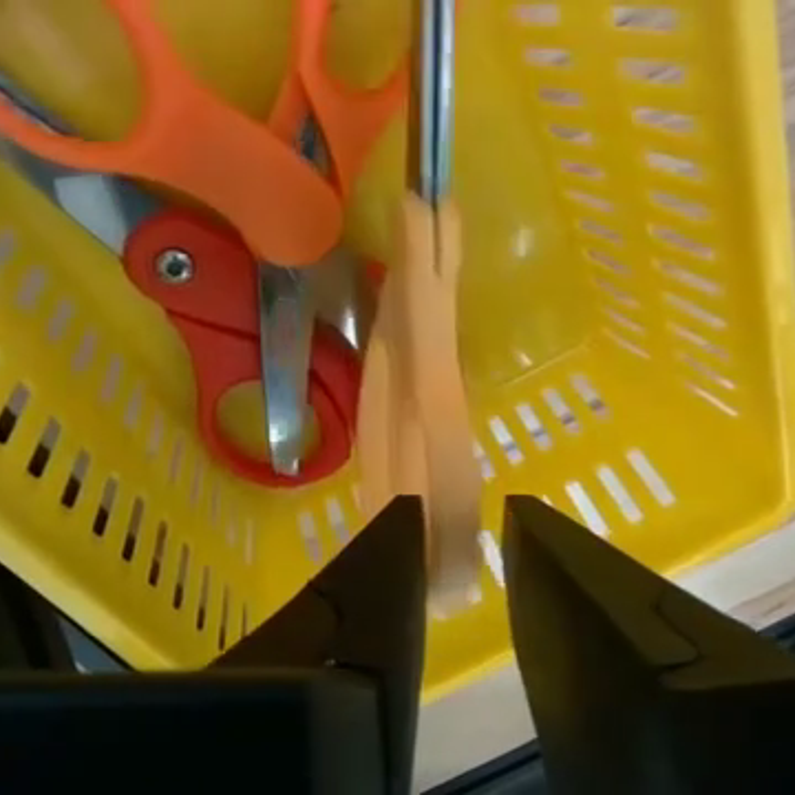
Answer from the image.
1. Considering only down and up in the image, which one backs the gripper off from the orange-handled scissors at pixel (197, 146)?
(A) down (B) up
A
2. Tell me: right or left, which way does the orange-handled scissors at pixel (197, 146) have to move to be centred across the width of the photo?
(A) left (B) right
B
